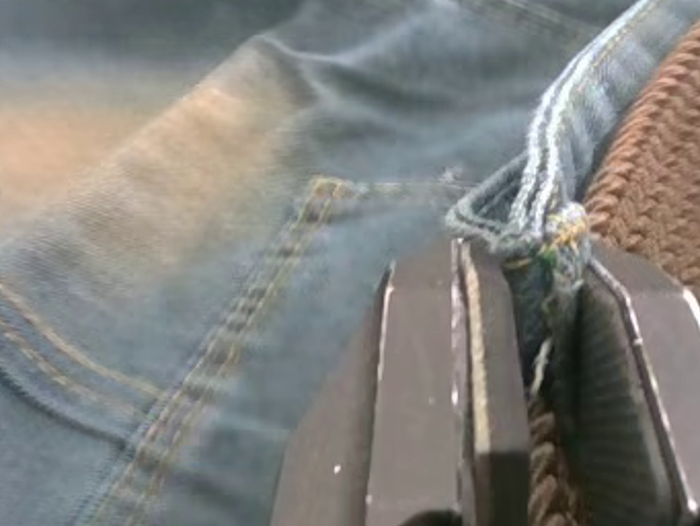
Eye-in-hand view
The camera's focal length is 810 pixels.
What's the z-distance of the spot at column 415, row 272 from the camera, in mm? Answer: Around 76 mm.
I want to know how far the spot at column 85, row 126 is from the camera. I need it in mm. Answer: The camera is 276 mm from the spot at column 85, row 126.
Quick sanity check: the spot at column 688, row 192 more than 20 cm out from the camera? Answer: no
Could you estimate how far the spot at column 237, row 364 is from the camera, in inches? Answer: The spot at column 237, row 364 sits about 7.1 in away.
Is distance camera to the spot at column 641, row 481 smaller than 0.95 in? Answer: no
